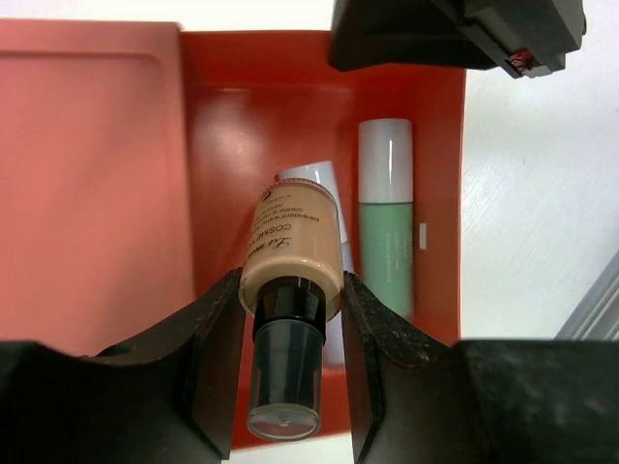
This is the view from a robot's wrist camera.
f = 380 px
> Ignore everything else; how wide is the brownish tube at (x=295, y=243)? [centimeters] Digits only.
2.5
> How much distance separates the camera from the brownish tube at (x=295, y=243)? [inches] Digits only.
5.1
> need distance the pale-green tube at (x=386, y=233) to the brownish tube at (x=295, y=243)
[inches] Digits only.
3.6
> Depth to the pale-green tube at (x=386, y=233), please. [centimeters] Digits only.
20.9
